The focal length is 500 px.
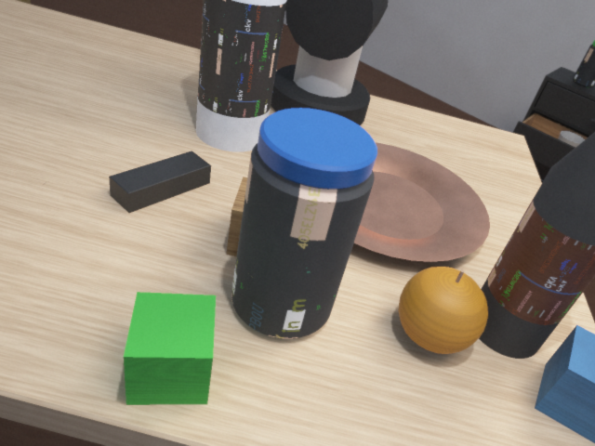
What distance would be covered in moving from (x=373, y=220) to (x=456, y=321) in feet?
0.533

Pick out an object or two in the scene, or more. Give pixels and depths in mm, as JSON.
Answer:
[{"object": "block", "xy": [592, 386], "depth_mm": 304}, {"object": "bottle", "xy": [588, 203], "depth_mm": 287}, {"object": "jar", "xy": [300, 219], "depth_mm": 276}]

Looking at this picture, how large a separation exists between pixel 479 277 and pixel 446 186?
0.418 ft

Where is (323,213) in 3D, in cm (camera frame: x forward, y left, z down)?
(27.3, -1.4, -0.5)

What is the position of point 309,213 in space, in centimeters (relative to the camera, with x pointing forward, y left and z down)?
(27.2, -0.7, -0.5)

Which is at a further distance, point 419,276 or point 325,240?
point 419,276

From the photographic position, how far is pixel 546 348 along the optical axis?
0.382 metres

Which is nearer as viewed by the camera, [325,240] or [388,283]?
[325,240]

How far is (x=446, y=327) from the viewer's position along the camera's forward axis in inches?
12.80

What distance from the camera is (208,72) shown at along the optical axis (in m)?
0.483

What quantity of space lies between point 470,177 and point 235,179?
0.922 ft

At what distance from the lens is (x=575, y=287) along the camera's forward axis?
0.321 meters

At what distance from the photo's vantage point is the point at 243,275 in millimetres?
326

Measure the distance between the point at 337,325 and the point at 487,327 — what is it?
11.5 cm

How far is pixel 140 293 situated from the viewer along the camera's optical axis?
0.298 metres

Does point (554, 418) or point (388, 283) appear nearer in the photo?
point (554, 418)

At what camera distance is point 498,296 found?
1.162 ft

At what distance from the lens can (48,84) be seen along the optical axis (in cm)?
56.7
